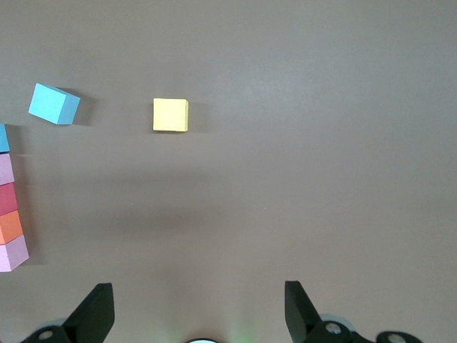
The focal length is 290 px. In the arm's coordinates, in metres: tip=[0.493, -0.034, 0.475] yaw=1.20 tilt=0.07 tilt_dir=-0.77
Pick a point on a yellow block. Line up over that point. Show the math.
Yellow block: pixel (170, 112)
Spot straight below the gripper: (217, 169)
Error right in the image ≈ -0.086 m
Error up in the image ≈ 0.121 m
Image right, in the arm's axes = (cos(yaw), sin(yaw)) = (cos(1.20), sin(1.20)) = (0.362, 0.932)
Image up, in the arm's axes = (-sin(yaw), cos(yaw)) = (-0.932, 0.362)
Move = error right · image right + error up · image up = -0.086 · (0.362, 0.932) + 0.121 · (-0.932, 0.362) = (-0.144, -0.036) m
Goal = tip + move = (0.493, -0.034) + (-0.144, -0.036) = (0.349, -0.070) m
Distance to move = √((-0.144)² + (-0.036)²) = 0.148 m
Lined up to begin with (within 0.02 m)? 0.148 ≥ 0.02, so no
